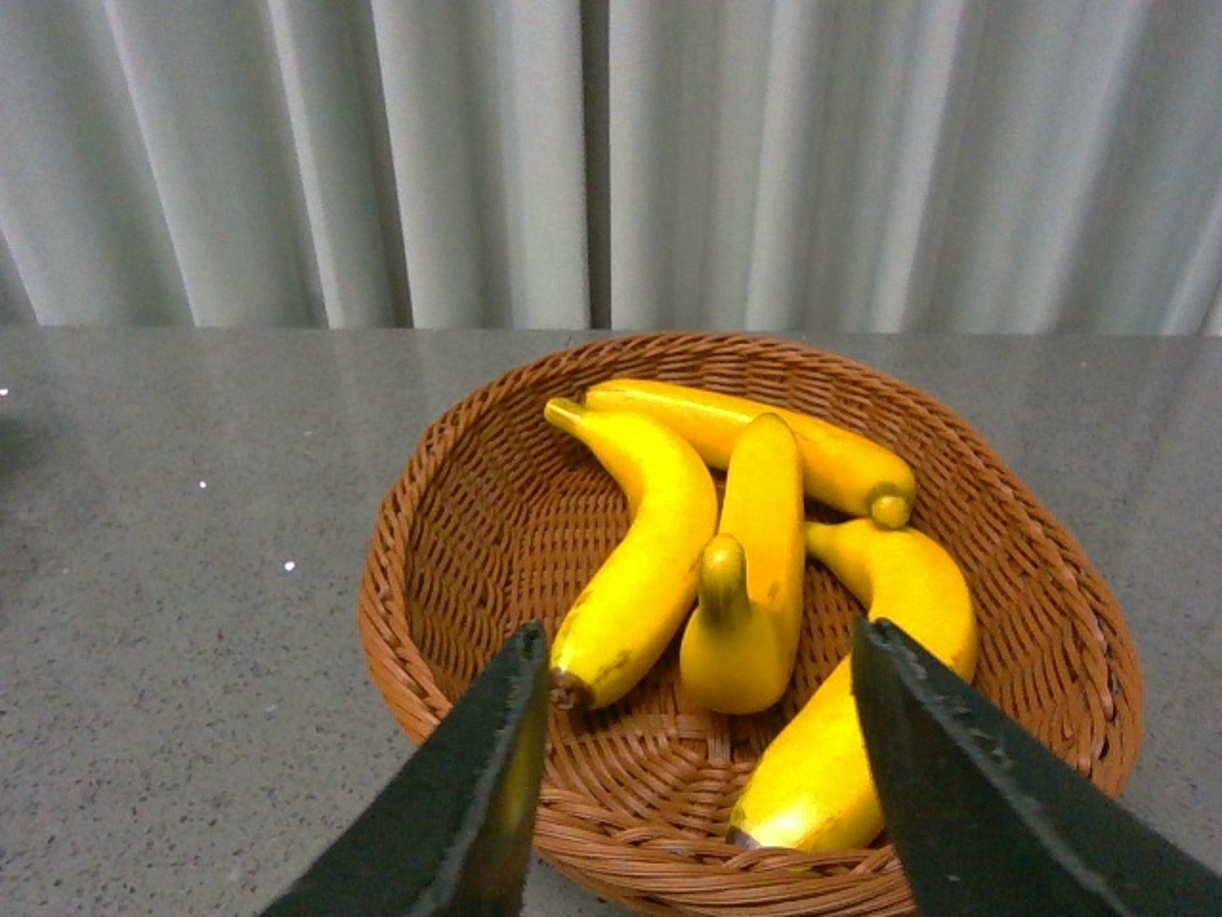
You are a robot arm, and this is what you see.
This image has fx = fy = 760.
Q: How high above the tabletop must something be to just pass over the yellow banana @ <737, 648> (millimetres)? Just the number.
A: 84
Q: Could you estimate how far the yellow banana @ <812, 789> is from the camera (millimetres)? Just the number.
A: 213
